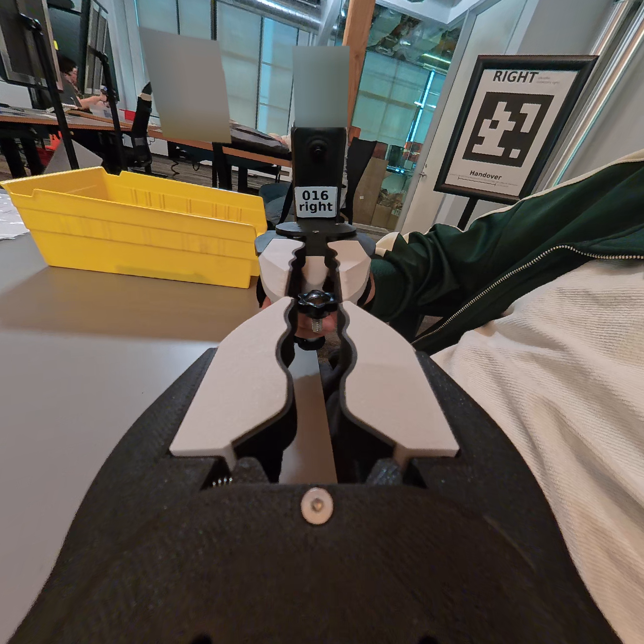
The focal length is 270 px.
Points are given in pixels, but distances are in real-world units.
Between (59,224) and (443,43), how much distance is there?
5.438 metres

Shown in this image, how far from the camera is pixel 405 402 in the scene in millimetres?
75

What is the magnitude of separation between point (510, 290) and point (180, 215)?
41.4cm

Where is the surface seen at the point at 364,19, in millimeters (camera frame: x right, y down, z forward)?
(332, -2363, 2111)

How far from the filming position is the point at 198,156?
5.344 feet

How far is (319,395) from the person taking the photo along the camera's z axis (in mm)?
271

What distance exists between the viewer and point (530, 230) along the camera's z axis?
1.087 ft

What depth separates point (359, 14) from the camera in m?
2.091

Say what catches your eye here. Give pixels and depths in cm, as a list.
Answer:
- long yellow plastic bin [139, 226]: 34.5 cm
- flat grey table [87, 383]: 23.1 cm
- white label [316, 203]: 25.4 cm
- black-and-white square marker [508, 128]: 70.1 cm
- dark green zip jacket sleeve [488, 261]: 37.3 cm
- silver threaded bolt [315, 300]: 14.2 cm

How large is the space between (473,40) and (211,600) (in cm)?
441.1

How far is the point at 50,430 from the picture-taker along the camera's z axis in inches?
7.62

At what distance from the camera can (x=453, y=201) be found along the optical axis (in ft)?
9.078

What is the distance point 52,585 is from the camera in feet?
0.145

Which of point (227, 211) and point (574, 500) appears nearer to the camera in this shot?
point (574, 500)

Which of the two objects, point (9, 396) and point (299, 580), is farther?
point (9, 396)

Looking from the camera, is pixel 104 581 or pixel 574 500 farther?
pixel 574 500

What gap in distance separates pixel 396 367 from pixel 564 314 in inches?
9.52

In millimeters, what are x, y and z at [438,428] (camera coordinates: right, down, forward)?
(29, 27, 68)
